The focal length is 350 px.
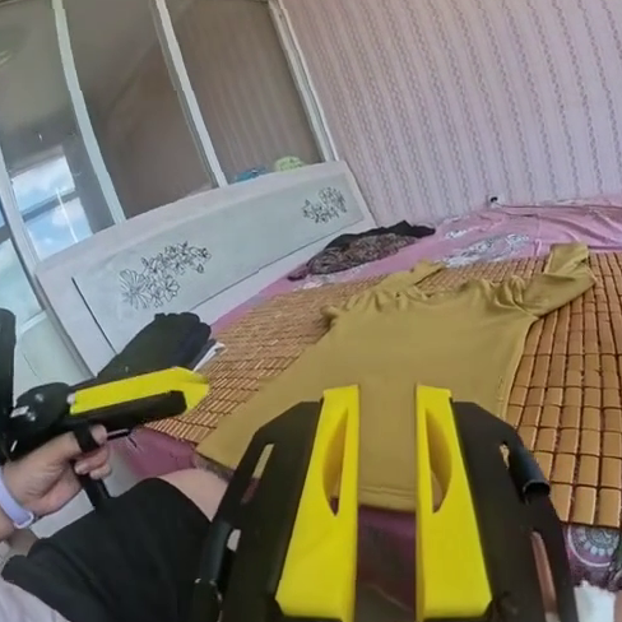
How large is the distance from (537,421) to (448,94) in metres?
2.037

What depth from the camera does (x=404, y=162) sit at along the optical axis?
2.122 meters

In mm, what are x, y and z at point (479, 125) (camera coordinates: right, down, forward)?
(871, -1078, 1742)

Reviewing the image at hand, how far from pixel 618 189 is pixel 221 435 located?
2.098m

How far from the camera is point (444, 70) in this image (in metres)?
1.716

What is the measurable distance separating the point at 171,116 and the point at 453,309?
5.840ft

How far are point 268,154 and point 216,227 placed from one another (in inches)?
39.20

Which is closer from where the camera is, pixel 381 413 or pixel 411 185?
pixel 381 413

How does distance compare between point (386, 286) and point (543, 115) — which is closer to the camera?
point (386, 286)

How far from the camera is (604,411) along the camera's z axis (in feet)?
0.991

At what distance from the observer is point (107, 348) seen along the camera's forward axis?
1.215 metres

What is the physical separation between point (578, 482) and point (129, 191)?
1902 mm

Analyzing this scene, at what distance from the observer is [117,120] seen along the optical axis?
1556 millimetres

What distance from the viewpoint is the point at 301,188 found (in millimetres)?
2025

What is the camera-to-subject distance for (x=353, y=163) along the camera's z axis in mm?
2329

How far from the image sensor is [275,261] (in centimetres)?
182.0

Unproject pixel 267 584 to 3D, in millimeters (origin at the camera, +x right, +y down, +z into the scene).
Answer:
(-11, 50, 54)

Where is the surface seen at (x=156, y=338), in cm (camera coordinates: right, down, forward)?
(-46.1, 6.5, 102.7)

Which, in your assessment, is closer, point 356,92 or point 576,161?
point 576,161

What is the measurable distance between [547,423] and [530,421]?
0.067 ft

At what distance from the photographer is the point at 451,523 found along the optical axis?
0.197ft

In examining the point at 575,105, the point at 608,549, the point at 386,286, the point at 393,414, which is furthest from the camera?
the point at 575,105

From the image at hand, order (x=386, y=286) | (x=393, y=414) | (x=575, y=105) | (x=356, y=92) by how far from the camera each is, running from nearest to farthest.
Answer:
1. (x=393, y=414)
2. (x=386, y=286)
3. (x=575, y=105)
4. (x=356, y=92)
